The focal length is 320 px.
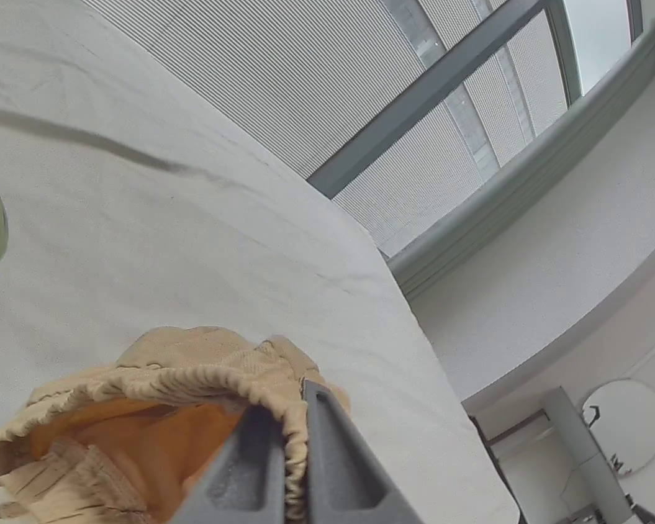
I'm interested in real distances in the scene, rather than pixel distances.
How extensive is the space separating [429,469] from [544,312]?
1.599 m

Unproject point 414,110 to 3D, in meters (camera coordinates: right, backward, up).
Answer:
(0.410, -1.353, 0.674)

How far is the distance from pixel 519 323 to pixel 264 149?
5.783ft

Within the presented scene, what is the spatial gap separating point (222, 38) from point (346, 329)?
1.094m

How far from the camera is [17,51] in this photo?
0.308 m

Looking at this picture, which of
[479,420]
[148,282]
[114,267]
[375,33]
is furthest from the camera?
[479,420]

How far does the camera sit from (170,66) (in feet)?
3.192

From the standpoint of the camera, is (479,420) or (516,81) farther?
(479,420)

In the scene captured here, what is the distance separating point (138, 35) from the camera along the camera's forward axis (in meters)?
0.842

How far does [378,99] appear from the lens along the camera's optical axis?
141.4 cm

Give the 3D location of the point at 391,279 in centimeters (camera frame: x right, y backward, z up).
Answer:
(29.2, -148.0, -8.0)

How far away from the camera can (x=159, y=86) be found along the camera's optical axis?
723 mm

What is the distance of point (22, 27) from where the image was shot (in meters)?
0.337

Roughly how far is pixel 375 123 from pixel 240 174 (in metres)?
0.915

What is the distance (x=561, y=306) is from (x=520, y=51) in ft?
4.707

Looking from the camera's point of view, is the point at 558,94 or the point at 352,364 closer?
the point at 352,364

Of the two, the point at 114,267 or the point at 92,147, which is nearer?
the point at 114,267

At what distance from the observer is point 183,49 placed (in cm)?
95.0

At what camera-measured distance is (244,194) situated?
742 mm

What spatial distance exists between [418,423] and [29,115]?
926mm

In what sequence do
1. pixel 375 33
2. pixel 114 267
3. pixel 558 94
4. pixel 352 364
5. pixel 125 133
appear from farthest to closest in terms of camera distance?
pixel 558 94
pixel 375 33
pixel 352 364
pixel 125 133
pixel 114 267

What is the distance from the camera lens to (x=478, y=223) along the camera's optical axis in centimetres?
191.5

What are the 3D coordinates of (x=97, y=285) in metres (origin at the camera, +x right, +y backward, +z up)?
(-0.237, -0.287, -0.031)
